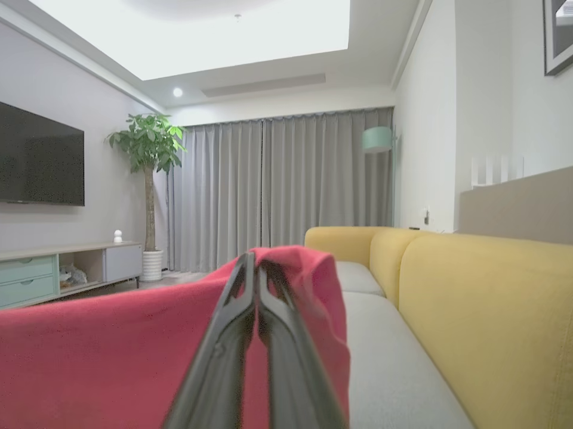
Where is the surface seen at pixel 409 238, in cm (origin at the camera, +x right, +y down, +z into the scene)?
(62.2, 12.6, 156.3)

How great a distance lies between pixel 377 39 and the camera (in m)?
2.78

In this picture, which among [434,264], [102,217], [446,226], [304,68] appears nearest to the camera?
[434,264]

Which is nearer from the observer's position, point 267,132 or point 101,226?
point 101,226

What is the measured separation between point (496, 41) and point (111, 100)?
3.23 m

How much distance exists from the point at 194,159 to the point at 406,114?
2.56 meters

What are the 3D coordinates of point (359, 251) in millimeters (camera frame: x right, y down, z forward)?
(649, 336, 2728)

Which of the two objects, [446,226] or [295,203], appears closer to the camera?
[446,226]

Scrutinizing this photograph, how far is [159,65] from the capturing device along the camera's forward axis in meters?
3.12

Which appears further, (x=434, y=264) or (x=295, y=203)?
(x=295, y=203)

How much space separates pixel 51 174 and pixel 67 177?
0.516 feet

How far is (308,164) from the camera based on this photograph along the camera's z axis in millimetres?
3718

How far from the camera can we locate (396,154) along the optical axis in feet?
11.35

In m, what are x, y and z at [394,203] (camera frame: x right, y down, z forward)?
(1.212, -0.117, 3.512)

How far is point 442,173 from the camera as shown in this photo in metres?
1.89

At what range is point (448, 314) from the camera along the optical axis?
2.711 feet

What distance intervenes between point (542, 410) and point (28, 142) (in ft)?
9.55

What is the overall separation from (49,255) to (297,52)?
275.4 cm

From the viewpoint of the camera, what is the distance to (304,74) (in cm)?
334.7

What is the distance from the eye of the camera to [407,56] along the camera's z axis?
2.87 meters

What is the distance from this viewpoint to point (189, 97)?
3.76m

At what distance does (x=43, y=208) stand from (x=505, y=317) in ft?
9.59

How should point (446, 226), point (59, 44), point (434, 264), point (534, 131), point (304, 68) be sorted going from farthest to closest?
1. point (304, 68)
2. point (59, 44)
3. point (446, 226)
4. point (534, 131)
5. point (434, 264)
